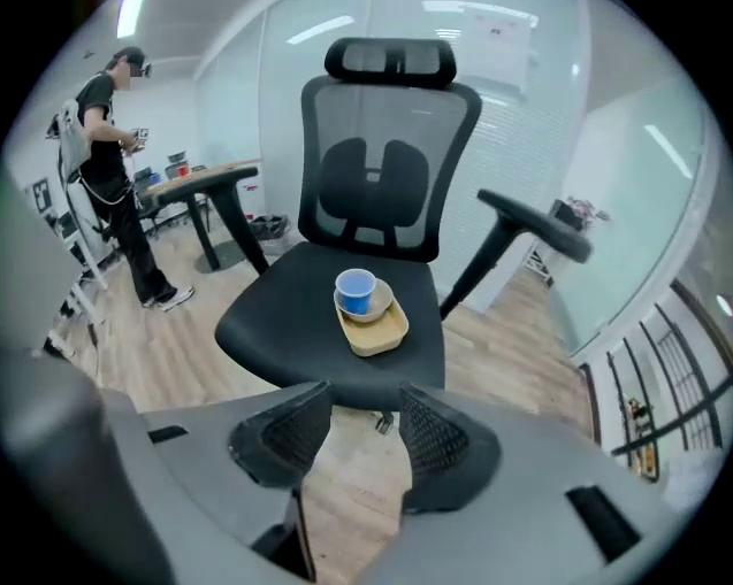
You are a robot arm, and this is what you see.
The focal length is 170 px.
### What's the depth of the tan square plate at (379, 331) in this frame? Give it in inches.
about 12.4 in

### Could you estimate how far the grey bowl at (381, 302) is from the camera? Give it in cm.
about 33.5 cm

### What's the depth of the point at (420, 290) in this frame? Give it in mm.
about 422 mm

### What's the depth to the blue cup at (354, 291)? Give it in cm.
about 31.5 cm

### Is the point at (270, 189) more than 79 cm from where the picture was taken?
yep

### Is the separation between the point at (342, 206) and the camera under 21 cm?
nope

